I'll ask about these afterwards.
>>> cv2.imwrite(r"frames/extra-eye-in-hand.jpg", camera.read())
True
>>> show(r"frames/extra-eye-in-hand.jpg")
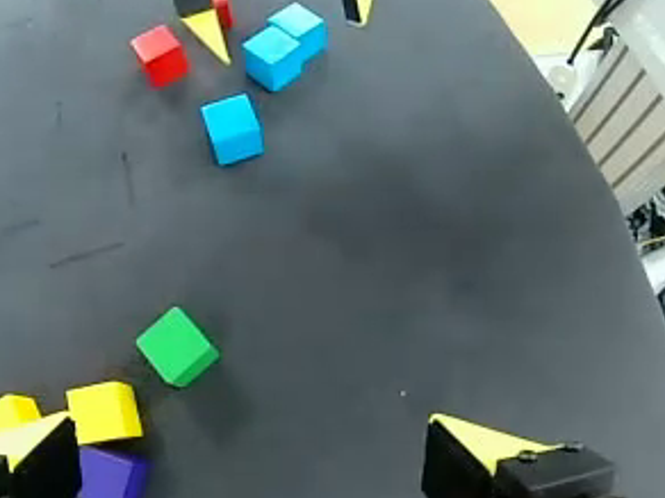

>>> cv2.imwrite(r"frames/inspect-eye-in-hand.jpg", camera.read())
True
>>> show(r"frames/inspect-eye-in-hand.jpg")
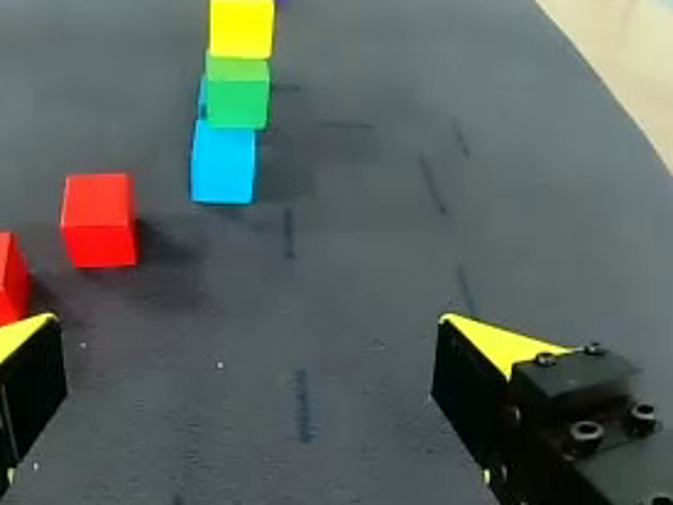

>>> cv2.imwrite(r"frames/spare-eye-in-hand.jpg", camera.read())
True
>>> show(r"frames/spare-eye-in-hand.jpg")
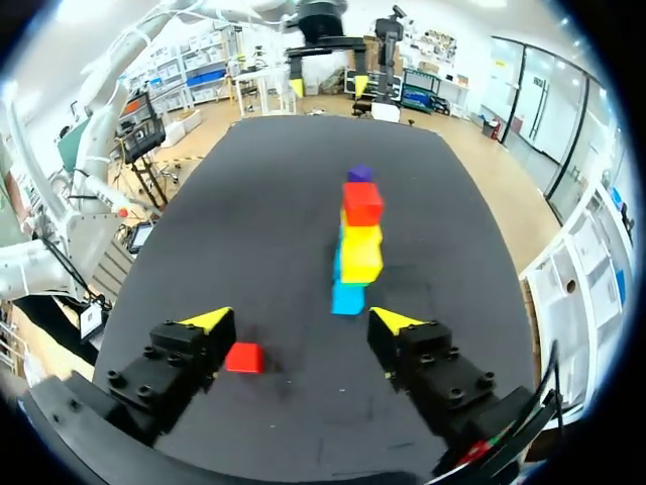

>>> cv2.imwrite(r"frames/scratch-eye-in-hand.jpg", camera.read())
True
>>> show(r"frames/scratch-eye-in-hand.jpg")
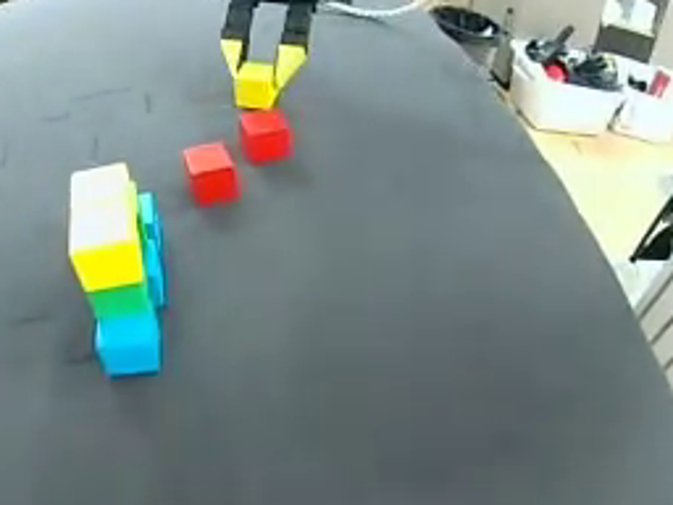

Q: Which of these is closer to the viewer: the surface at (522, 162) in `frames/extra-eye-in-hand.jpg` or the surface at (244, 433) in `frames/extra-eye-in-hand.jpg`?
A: Comparing the surface at (522, 162) in `frames/extra-eye-in-hand.jpg` and the surface at (244, 433) in `frames/extra-eye-in-hand.jpg`, the smaller distance from the camera belongs to the surface at (244, 433) in `frames/extra-eye-in-hand.jpg`.
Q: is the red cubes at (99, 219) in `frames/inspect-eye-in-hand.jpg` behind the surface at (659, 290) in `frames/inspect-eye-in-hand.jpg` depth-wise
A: No
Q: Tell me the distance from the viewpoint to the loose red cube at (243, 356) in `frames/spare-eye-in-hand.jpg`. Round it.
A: The camera is separated from the loose red cube at (243, 356) in `frames/spare-eye-in-hand.jpg` by 0.18 meters.
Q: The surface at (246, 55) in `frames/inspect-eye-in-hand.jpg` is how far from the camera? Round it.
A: Measured from the camera, the surface at (246, 55) in `frames/inspect-eye-in-hand.jpg` is 0.23 meters away.
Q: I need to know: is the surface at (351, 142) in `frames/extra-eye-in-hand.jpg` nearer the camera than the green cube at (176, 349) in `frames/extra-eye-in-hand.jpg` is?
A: No
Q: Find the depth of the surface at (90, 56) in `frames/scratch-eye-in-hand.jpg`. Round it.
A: The distance between the camera and the surface at (90, 56) in `frames/scratch-eye-in-hand.jpg` comes out to 0.55 meters.
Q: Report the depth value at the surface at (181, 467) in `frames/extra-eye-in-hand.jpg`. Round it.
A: Along the camera's viewing axis, the surface at (181, 467) in `frames/extra-eye-in-hand.jpg` is 0.24 meters out.
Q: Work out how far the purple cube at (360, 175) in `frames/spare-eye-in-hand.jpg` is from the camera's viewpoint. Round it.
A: Seen from the camera, the purple cube at (360, 175) in `frames/spare-eye-in-hand.jpg` lies at a depth of 0.35 meters.
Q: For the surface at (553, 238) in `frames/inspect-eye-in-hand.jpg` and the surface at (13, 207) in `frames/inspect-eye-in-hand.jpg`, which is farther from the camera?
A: As for the surface at (553, 238) in `frames/inspect-eye-in-hand.jpg` and the surface at (13, 207) in `frames/inspect-eye-in-hand.jpg`, the farther away is the surface at (553, 238) in `frames/inspect-eye-in-hand.jpg`.
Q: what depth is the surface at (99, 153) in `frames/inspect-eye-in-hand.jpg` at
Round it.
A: Seen from the camera, the surface at (99, 153) in `frames/inspect-eye-in-hand.jpg` lies at a depth of 0.26 meters.
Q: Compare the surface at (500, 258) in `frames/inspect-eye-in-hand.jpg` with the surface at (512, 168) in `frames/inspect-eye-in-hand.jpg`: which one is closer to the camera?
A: Of the surface at (500, 258) in `frames/inspect-eye-in-hand.jpg` and the surface at (512, 168) in `frames/inspect-eye-in-hand.jpg`, nearest the camera position is the surface at (500, 258) in `frames/inspect-eye-in-hand.jpg`.
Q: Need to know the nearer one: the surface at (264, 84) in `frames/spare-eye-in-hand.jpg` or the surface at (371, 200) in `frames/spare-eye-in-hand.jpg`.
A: Looking at the surface at (264, 84) in `frames/spare-eye-in-hand.jpg` and the surface at (371, 200) in `frames/spare-eye-in-hand.jpg`, the camera sits closer to the surface at (371, 200) in `frames/spare-eye-in-hand.jpg`.
